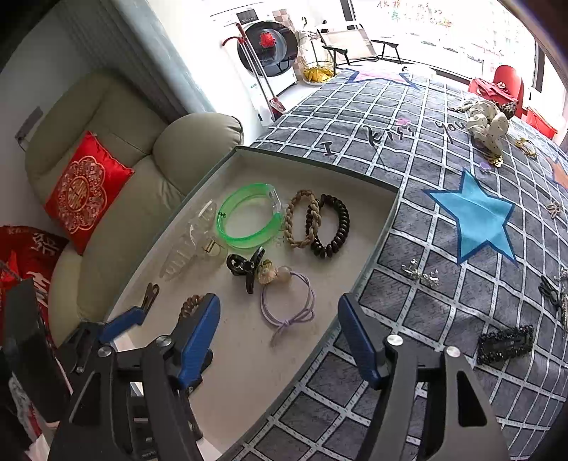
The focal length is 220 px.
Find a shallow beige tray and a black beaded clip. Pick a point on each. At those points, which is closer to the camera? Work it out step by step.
Shallow beige tray: pixel (249, 373), depth ≈ 15.9 cm
Black beaded clip: pixel (237, 265), depth ≈ 19.1 cm
Compare the depths: 15.9 < 19.1
Closer: shallow beige tray
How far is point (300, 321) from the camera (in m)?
0.164
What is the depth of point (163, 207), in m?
0.481
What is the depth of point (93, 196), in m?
0.599
